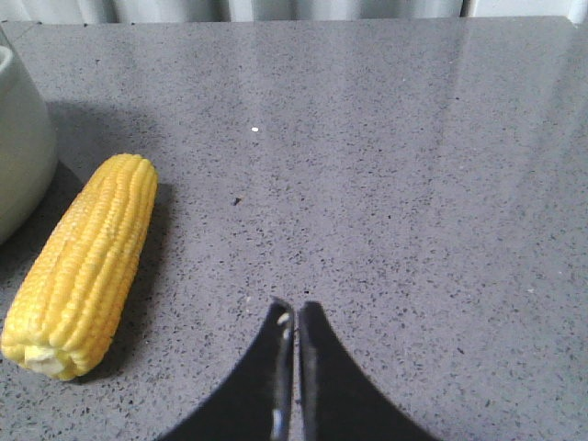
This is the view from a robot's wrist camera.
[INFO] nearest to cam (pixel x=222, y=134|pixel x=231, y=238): pixel x=231, y=238
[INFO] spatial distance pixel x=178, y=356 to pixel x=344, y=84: 321 millimeters
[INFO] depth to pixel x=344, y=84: 462 millimeters
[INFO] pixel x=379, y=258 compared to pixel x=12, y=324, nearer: pixel x=12, y=324
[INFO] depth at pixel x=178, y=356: 245 millimeters
